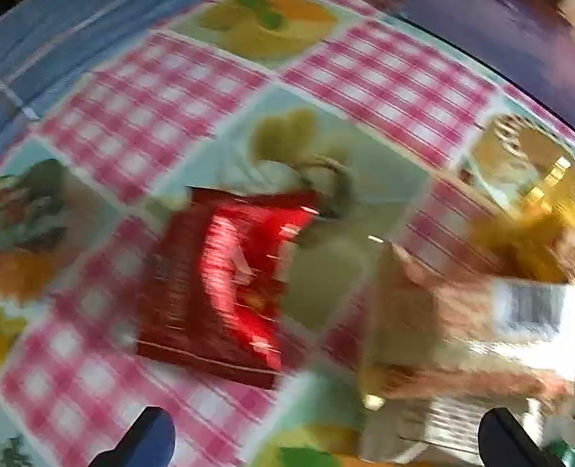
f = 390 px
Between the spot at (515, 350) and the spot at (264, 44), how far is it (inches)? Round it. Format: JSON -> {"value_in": 10}
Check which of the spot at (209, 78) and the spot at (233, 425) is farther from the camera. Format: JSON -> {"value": "spot at (209, 78)"}
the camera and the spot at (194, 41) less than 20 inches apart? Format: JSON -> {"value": true}
